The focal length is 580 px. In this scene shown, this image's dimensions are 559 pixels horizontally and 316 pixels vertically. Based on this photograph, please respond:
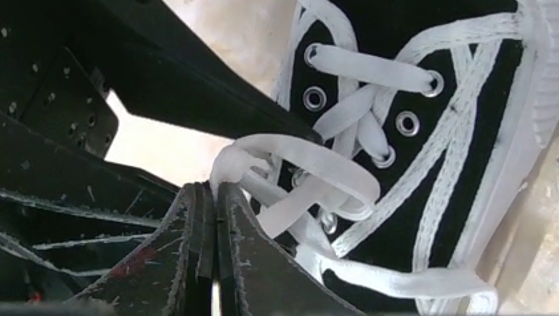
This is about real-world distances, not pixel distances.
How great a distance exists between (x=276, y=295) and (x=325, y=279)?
13.5 cm

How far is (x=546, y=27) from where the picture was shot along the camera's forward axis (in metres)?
0.175

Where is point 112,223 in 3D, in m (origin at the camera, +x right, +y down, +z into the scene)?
(-0.049, 0.019, 0.167)

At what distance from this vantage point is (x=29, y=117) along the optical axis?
0.166 m

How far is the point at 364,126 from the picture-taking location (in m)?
0.204

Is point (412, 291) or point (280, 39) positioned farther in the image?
point (280, 39)

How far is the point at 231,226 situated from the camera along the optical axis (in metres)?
0.109

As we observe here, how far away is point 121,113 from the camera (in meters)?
0.372

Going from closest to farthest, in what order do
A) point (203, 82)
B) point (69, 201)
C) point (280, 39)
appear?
point (69, 201)
point (203, 82)
point (280, 39)

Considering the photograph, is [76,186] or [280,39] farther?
[280,39]

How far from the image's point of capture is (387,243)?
20.3cm

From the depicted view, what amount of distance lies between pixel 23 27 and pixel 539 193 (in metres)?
0.186

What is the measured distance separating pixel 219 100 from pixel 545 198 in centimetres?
12.5

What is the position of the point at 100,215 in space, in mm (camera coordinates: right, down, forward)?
(-49, 16, 153)

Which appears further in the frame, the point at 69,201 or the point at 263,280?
the point at 69,201

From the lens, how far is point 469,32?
17.7 centimetres

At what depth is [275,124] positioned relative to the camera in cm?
18.2

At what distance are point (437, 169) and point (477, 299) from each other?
0.200 ft

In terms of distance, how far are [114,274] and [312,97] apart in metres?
0.134

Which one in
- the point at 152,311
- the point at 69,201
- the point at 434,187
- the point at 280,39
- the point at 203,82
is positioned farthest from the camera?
the point at 280,39

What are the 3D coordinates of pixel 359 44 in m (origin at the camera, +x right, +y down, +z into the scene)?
(0.028, -0.040, 0.202)

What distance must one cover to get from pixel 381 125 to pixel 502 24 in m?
0.051

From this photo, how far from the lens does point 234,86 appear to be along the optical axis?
0.574 feet
